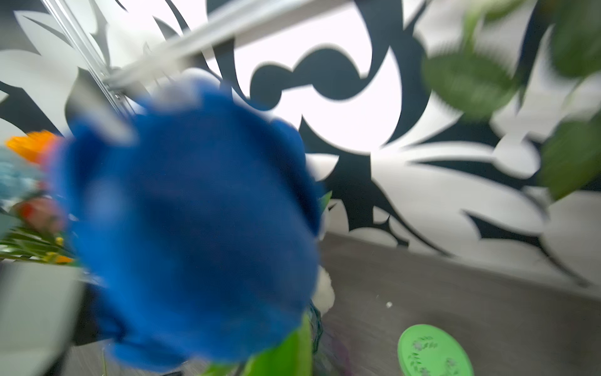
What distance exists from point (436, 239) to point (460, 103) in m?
0.33

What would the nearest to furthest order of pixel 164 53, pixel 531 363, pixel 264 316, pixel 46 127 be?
1. pixel 264 316
2. pixel 531 363
3. pixel 164 53
4. pixel 46 127

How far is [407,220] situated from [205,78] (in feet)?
1.58

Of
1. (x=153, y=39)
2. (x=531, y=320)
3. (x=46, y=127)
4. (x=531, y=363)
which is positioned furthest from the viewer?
(x=46, y=127)

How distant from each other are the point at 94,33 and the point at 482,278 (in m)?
0.96

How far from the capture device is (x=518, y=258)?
12.73 inches

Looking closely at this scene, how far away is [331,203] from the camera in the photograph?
1.508 feet

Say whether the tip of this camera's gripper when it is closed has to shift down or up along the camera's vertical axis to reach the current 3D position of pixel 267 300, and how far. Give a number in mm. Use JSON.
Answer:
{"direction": "up", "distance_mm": 19}

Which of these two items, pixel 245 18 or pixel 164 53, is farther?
pixel 164 53

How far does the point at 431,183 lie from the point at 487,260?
15.8cm

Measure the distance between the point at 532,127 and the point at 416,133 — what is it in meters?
0.11

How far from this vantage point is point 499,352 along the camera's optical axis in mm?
259

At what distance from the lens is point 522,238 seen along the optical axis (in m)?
0.31

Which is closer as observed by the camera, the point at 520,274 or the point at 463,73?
the point at 463,73

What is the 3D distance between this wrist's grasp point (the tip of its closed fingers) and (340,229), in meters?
0.41

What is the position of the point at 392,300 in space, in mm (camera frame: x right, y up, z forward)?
(164, -166, 336)

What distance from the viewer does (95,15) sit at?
19.20 inches

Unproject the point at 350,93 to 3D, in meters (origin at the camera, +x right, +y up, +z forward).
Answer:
(0.092, 0.135, 0.318)

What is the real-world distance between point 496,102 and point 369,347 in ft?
1.02

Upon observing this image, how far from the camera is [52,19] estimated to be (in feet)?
1.70

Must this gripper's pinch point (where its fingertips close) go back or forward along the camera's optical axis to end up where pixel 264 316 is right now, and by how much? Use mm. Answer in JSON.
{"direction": "back", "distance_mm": 31}

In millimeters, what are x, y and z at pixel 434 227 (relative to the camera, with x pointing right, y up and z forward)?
(255, -61, 368)

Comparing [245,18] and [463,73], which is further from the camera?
[245,18]

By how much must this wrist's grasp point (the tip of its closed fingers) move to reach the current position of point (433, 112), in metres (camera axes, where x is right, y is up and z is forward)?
(0.191, 0.146, 0.183)

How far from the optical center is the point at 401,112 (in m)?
0.30

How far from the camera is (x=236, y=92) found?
42.4 centimetres

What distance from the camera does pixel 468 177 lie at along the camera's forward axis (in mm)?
300
